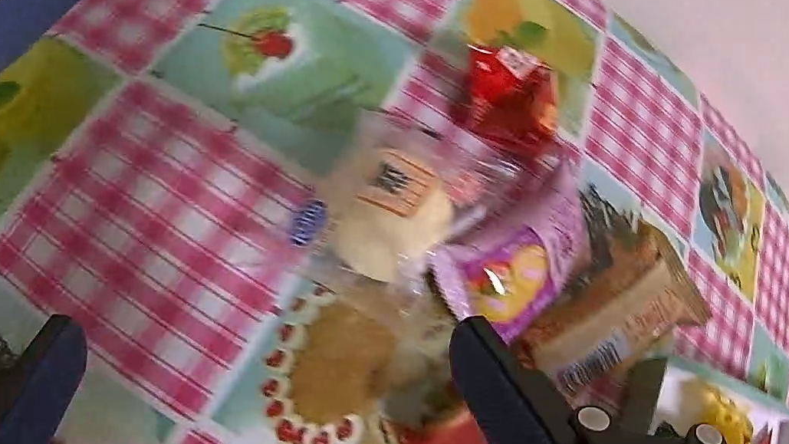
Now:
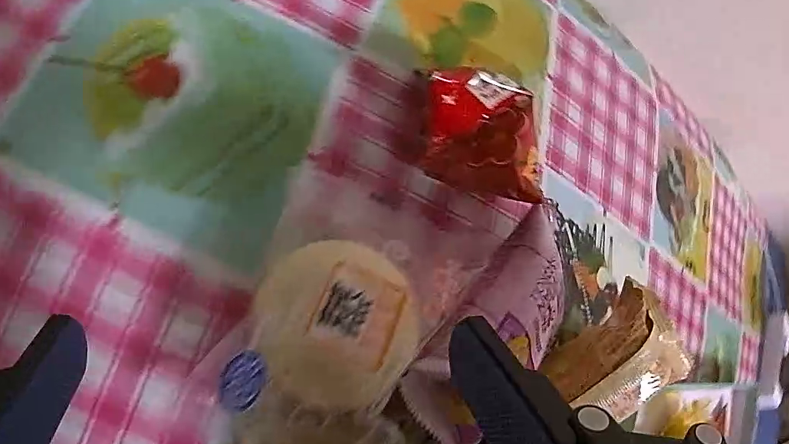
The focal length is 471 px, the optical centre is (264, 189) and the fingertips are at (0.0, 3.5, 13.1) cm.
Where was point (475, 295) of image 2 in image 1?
[500, 210]
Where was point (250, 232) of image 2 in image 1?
[331, 152]
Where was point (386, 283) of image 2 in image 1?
[421, 169]
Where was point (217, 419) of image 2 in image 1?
[286, 281]
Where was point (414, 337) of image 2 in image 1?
[444, 213]
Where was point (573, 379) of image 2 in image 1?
[589, 301]
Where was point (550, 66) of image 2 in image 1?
[595, 76]
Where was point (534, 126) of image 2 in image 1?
[553, 95]
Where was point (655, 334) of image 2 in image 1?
[663, 267]
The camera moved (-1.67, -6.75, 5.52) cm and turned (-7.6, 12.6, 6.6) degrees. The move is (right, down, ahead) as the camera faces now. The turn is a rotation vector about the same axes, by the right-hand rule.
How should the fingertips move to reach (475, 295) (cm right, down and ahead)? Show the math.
Match in image 1: (500, 210)
Lens distortion: noticeable, but triangulation still works here
Without the rotation = (500, 210) rotated by (7.6, -12.6, -6.6) degrees = (380, 128)
Disparity in y = 128 - 295 = -167 px
Pixels from centre = 128 - 189 = -61 px
Depth = (focal length * move down - pixels from centre * move ahead) / disparity = (471 * (-6.75) - (-61) * 5.52) / (-167) = (-3179.25 - (-336.72)) / (-167) = -2842.53 / (-167) = 17.0 cm
Right of the camera: about 8.4 cm
Down from the camera: about 4.2 cm
Offset = (right, down, depth) - fingertips = (8.4, 4.2, 17.0) - (0.0, 3.5, 13.1) = (8.4, 0.7, 3.9) cm
Between the fingers? no
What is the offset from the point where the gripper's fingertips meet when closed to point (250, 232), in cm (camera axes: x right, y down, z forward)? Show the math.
Match in image 1: (331, 152)
Lens distortion: small
Without the rotation = (331, 152) rotated by (7.6, -12.6, -6.6) degrees = (219, 87)
Disparity in y = 87 - 232 = -145 px
Pixels from centre = 87 - 189 = -102 px
Depth = (focal length * move down - pixels from centre * move ahead) / disparity = (471 * (-6.75) - (-102) * 5.52) / (-145) = (-3179.25 - (-563.04)) / (-145) = -2616.21 / (-145) = 18.0 cm
Right of the camera = (x - centre x) * depth / focal length = (250 - 264) * 18.0 / 471 = -0.5 cm
Down from the camera = (y - centre y) * depth / focal length = (232 - 189) * 18.0 / 471 = 1.6 cm
Offset = (right, down, depth) - fingertips = (-0.5, 1.6, 18.0) - (0.0, 3.5, 13.1) = (-0.5, -1.9, 4.9) cm
Between the fingers? no
